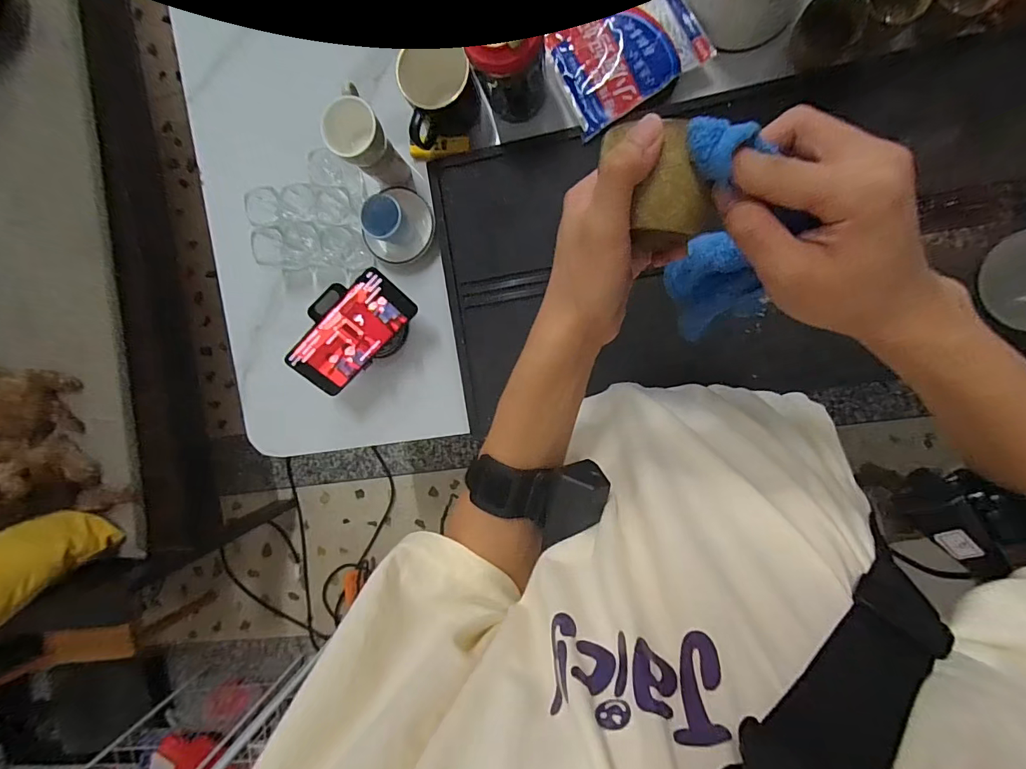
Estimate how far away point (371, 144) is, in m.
0.537
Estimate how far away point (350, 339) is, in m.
0.566
